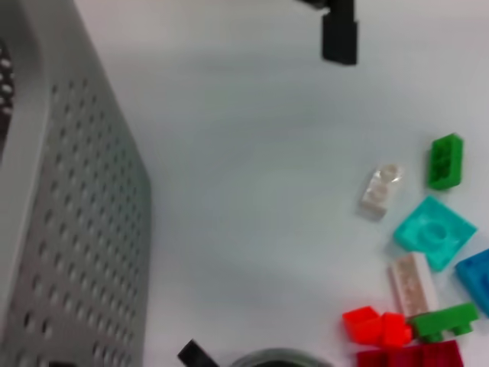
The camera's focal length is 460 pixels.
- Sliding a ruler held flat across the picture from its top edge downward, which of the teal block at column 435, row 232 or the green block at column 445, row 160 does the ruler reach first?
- The green block.
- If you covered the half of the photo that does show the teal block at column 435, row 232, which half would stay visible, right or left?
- Left.
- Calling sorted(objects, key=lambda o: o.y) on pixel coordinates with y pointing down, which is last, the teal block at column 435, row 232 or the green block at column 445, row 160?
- The teal block.
